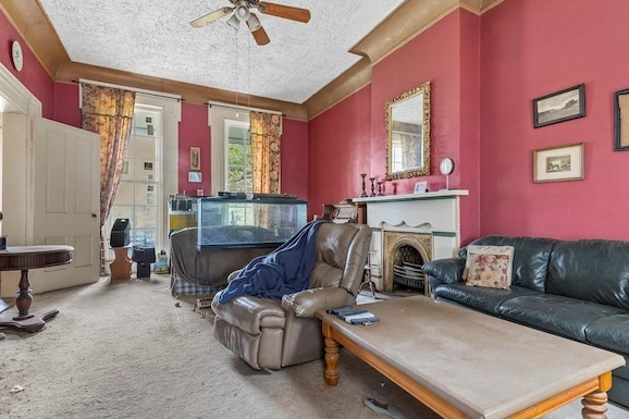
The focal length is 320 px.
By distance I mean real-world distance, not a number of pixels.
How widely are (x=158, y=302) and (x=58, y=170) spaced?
2.33 metres

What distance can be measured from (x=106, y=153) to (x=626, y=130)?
634 cm

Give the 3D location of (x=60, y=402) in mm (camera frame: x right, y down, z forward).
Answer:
(-1368, 1041, 1766)

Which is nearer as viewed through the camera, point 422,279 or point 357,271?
point 357,271

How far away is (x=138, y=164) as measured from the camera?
225 inches

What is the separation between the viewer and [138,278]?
504 cm

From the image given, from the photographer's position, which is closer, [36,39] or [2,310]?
[2,310]

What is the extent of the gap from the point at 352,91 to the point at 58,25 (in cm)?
407

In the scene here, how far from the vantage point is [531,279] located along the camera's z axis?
2.51 metres

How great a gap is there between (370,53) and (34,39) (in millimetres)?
4297

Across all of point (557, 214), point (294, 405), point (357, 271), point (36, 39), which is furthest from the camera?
point (36, 39)

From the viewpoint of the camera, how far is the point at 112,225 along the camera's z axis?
525 cm

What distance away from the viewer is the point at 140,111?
226 inches

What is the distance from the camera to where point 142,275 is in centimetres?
510

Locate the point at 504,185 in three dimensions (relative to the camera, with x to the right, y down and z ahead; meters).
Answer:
(1.92, -0.24, 3.18)

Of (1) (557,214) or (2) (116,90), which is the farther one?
(2) (116,90)

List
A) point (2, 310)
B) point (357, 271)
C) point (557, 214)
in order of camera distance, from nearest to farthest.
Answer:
point (357, 271)
point (557, 214)
point (2, 310)

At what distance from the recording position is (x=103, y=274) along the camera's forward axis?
5.17 meters

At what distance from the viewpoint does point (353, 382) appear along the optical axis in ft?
6.22

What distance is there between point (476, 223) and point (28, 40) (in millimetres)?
5690

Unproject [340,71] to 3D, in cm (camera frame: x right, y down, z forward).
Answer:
(43, -227, 530)

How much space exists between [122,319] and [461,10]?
15.1ft

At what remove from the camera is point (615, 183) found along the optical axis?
2.39 meters
